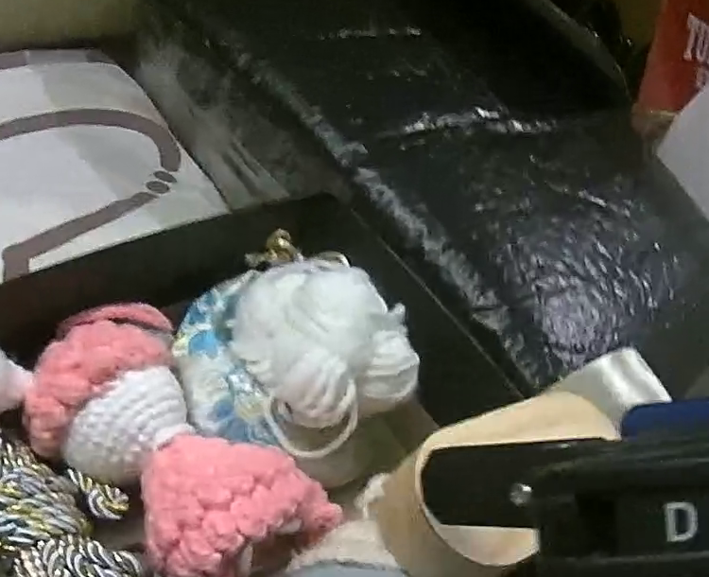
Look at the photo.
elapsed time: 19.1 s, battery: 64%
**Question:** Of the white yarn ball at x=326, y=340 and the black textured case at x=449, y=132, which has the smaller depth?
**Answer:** white yarn ball

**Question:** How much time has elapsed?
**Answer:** 19.1 s

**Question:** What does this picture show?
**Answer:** A close-up of a dark tray holding pink and white crocheted items, white yarn and twisted cord, with a shiny black textured object behind it and part of a black gripper at the lower right.

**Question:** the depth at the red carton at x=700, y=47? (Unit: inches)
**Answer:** 19.0

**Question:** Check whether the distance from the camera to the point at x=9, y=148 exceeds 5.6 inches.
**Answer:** Yes

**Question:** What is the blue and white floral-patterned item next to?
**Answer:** It is next to a bundle of fluffy white yarn.

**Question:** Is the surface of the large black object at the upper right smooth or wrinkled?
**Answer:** Wrinkled and shiny

